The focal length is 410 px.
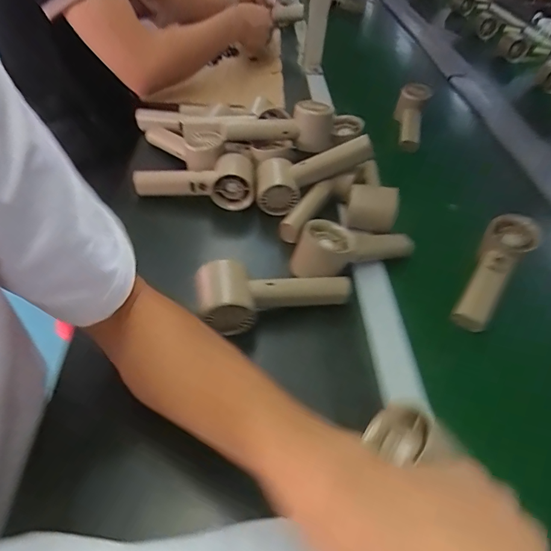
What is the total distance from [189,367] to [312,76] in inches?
32.97

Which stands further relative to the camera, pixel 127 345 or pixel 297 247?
pixel 297 247

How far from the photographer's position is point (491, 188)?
3.360 ft

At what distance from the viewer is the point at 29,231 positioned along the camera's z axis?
238 mm

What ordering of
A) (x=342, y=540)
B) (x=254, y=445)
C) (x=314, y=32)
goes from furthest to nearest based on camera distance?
(x=314, y=32) > (x=254, y=445) > (x=342, y=540)

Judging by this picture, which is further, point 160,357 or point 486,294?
point 486,294

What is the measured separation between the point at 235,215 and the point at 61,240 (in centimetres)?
32.3

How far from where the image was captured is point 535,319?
49.7cm

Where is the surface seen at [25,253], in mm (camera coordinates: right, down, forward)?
(-146, -13, 240)

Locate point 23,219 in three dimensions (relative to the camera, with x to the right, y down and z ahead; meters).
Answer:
(-0.143, -0.032, 0.233)

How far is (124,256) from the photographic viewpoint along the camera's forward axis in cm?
31.5

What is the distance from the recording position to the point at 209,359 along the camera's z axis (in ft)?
0.89

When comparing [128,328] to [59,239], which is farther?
[128,328]

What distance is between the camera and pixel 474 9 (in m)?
1.50

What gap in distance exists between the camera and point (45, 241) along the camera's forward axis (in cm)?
24.8

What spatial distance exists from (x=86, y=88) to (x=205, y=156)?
336 millimetres

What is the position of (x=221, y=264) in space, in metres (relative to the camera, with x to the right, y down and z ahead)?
(-0.055, -0.011, 0.418)

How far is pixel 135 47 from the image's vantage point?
715 millimetres

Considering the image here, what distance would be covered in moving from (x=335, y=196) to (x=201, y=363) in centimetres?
38.1

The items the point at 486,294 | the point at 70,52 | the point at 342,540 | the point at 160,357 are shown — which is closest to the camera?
the point at 342,540

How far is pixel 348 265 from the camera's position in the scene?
48.6 cm

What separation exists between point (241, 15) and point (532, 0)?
1.72m

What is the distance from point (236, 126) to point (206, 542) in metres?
0.51
